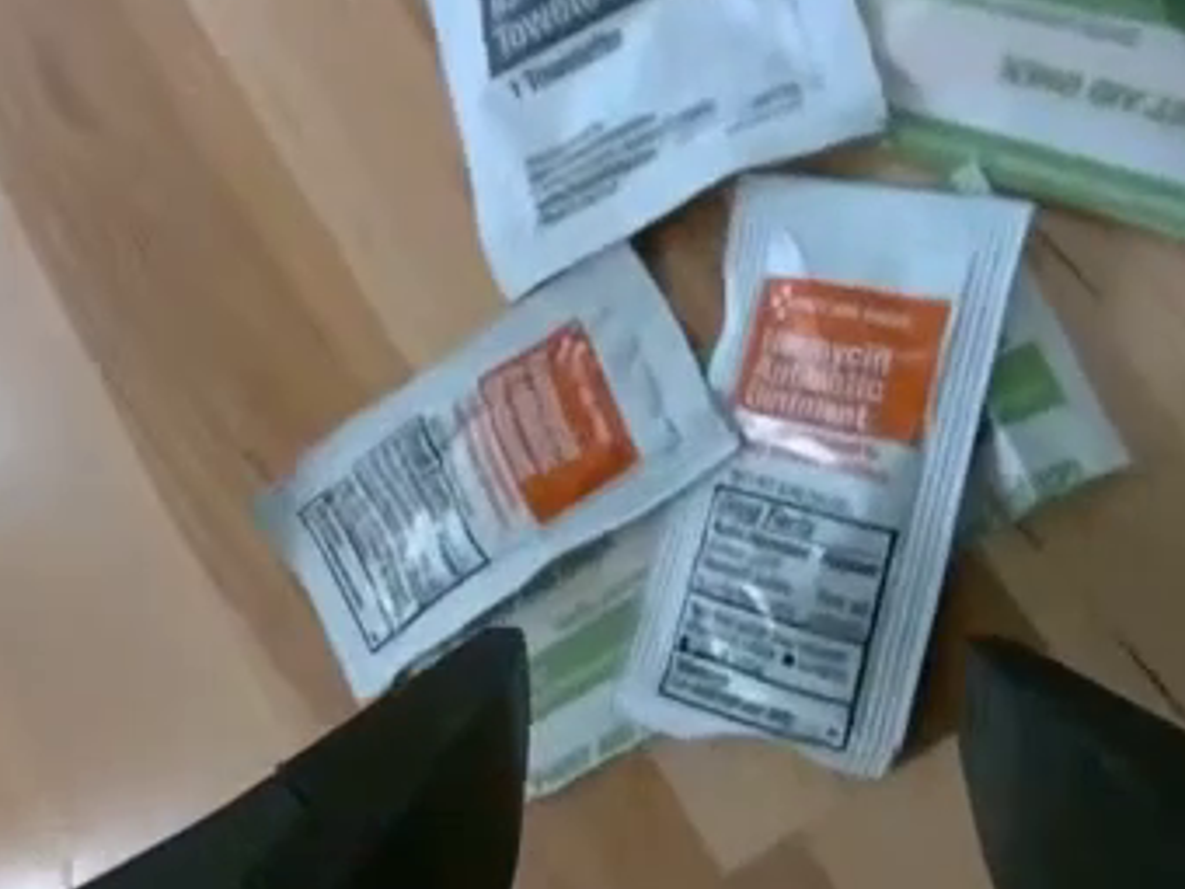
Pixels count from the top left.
<question>What's the orange label seen at x=848, y=343's width (millimetres)? Roughly is fine.</question>
<answer>approx. 20 millimeters</answer>
